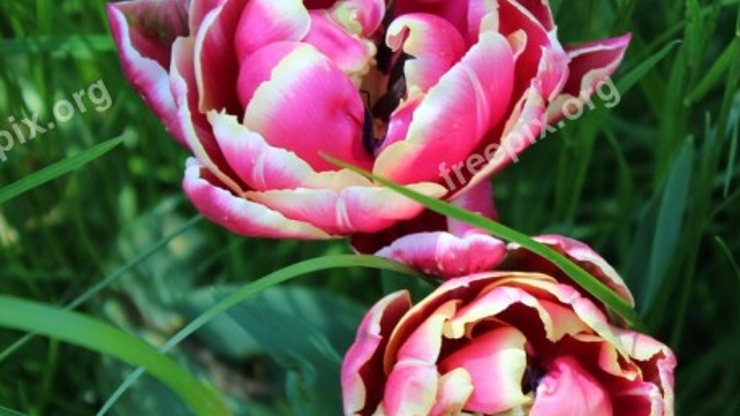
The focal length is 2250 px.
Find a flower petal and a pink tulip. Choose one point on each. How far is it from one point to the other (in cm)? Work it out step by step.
Flower petal: pixel (151, 49), depth ≈ 40.4 cm
Pink tulip: pixel (357, 67), depth ≈ 39.7 cm
Gap across the image ≈ 3.8 cm
Depth gap = 40.4 - 39.7 = 0.7 cm
Total distance = sqrt(gap across the image^2 + depth gap^2) = sqrt(3.8^2 + 0.7^2) = 3.9 cm
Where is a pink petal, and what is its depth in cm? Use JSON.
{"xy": [347, 208], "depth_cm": 37.3}
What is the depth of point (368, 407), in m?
0.389
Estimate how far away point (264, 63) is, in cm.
38.8
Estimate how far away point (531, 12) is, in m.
0.405
